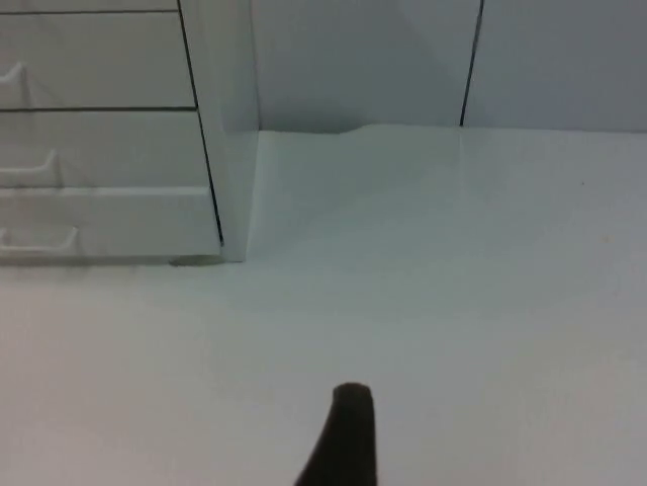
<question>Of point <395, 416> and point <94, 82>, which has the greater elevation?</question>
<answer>point <94, 82></answer>
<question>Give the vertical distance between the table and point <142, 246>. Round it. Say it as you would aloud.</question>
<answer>four centimetres</answer>
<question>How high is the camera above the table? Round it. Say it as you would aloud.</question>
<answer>forty-two centimetres</answer>
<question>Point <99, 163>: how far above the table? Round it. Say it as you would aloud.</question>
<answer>thirteen centimetres</answer>
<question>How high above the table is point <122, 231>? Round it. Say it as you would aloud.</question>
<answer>six centimetres</answer>
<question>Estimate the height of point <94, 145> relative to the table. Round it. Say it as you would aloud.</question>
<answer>fourteen centimetres</answer>
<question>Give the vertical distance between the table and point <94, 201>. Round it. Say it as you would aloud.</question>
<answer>nine centimetres</answer>
